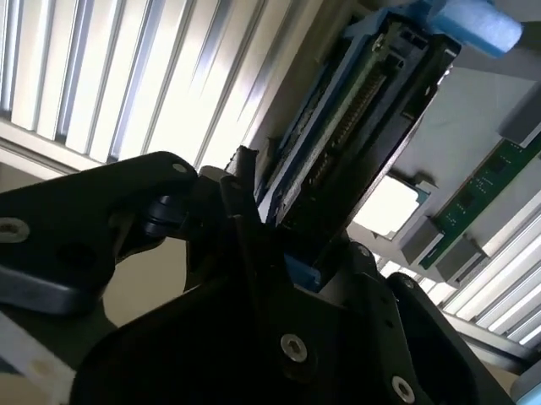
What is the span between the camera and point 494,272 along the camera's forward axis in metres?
0.294

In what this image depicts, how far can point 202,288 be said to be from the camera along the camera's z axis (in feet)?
0.244

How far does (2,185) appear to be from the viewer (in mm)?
277

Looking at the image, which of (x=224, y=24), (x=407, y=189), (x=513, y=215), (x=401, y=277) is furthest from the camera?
(x=513, y=215)

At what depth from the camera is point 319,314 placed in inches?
3.04

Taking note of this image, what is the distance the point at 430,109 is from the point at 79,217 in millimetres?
223

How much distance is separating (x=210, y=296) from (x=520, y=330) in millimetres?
377

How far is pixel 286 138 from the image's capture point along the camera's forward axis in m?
0.215

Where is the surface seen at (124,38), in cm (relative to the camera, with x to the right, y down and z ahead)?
(-9.6, -10.9, 21.6)

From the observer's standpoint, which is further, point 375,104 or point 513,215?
point 513,215

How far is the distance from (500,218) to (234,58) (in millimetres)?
237

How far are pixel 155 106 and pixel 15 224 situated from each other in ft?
0.627

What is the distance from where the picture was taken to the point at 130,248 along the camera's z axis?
9.6 centimetres

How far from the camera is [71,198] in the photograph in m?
0.076

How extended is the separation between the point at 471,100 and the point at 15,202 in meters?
0.248

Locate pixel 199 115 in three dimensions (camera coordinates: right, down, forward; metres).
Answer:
(-0.051, -0.065, 0.239)

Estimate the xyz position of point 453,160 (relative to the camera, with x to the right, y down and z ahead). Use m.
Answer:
(0.131, -0.032, 0.238)

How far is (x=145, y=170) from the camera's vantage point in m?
0.097

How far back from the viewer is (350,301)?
0.091m

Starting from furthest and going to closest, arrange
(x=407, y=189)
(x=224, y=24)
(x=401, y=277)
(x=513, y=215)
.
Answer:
(x=513, y=215) → (x=407, y=189) → (x=224, y=24) → (x=401, y=277)

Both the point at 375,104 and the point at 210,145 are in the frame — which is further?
the point at 210,145

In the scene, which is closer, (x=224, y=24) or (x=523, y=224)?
(x=224, y=24)
